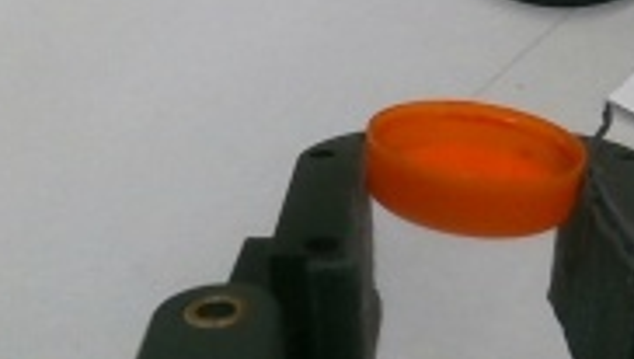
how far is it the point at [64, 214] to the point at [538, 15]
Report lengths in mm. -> roughly 155 millimeters
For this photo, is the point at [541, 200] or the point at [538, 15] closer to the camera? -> I'd say the point at [541, 200].
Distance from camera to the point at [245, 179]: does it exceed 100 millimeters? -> Yes.
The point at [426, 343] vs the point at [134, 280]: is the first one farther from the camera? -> No.
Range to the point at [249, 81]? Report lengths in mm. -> The camera is 246 millimeters from the point at [249, 81].
